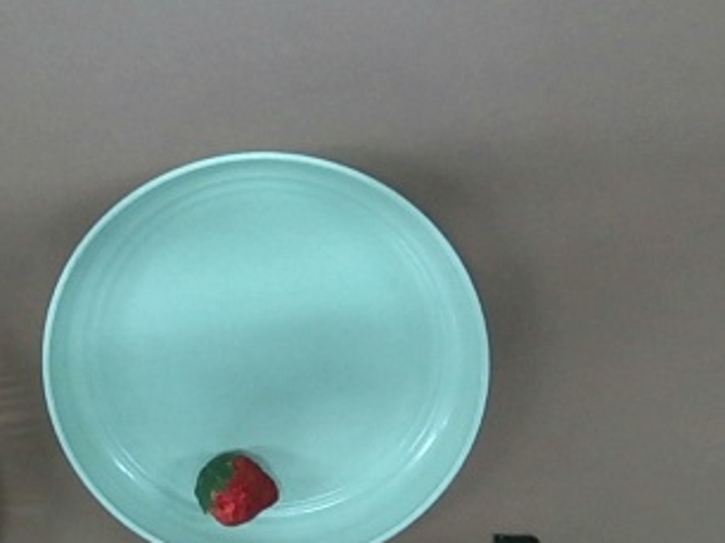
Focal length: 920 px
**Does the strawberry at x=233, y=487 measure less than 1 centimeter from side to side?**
no

